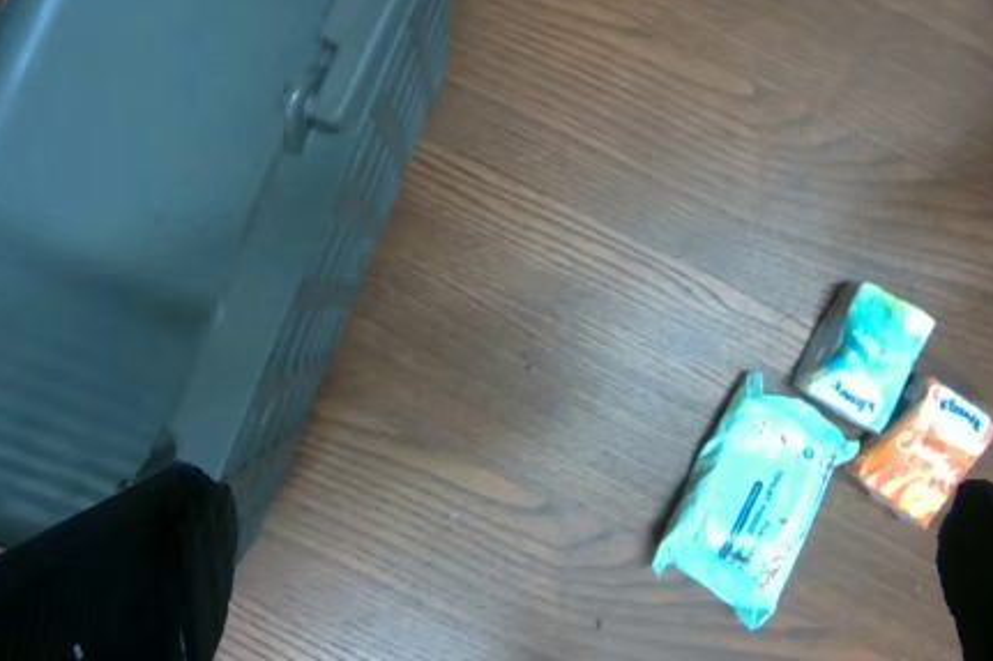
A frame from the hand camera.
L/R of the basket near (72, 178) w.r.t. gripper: Left
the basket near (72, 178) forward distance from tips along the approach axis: 32 centimeters
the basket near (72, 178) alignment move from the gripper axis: Left: 28 centimeters, then down: 7 centimeters
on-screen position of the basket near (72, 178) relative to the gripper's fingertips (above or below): Above
